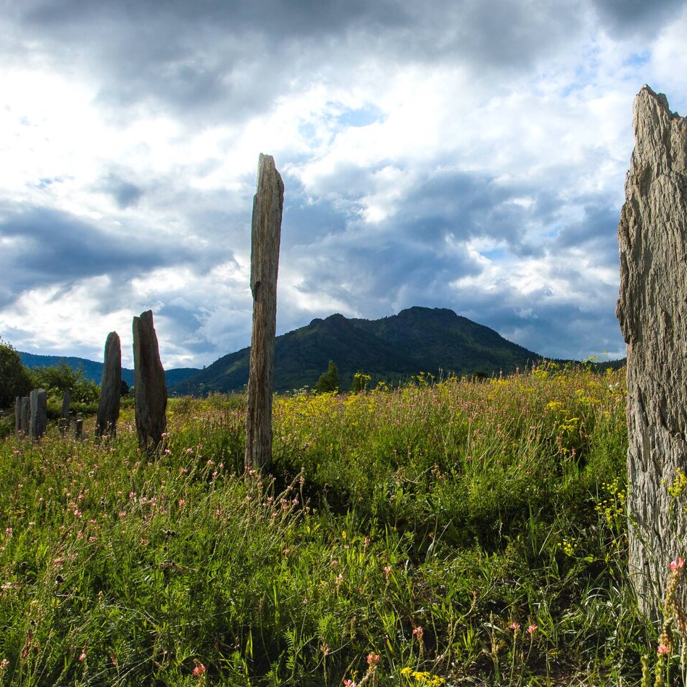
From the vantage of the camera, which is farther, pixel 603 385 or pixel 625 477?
pixel 603 385

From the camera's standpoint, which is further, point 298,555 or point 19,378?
point 19,378

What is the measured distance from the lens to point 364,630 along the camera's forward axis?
10.3 feet

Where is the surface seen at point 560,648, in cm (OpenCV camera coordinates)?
(128, 180, 323)

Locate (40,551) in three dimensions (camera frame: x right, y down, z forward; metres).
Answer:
(-1.92, 1.32, 3.68)

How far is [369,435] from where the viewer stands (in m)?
7.01

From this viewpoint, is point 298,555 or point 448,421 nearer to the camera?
point 298,555

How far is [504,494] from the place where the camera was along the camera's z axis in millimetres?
4744

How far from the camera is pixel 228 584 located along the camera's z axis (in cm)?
335

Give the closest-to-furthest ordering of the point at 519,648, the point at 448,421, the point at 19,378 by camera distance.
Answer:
the point at 519,648 → the point at 448,421 → the point at 19,378

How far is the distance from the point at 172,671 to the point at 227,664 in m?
0.33

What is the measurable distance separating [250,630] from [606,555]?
245 centimetres

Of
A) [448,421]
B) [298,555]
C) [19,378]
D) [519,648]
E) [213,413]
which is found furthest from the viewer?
[19,378]

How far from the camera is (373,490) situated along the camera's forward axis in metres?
5.39

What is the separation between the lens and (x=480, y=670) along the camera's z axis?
3077 millimetres

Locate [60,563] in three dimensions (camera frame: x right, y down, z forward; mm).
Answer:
(-1506, 1179, 3087)

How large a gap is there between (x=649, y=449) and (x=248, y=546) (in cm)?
272

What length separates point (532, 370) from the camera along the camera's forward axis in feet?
31.3

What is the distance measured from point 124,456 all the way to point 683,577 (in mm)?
6581

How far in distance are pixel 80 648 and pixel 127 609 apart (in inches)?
11.2

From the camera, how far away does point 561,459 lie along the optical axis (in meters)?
5.49

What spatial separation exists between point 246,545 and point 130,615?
101 centimetres

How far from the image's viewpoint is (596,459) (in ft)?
16.7
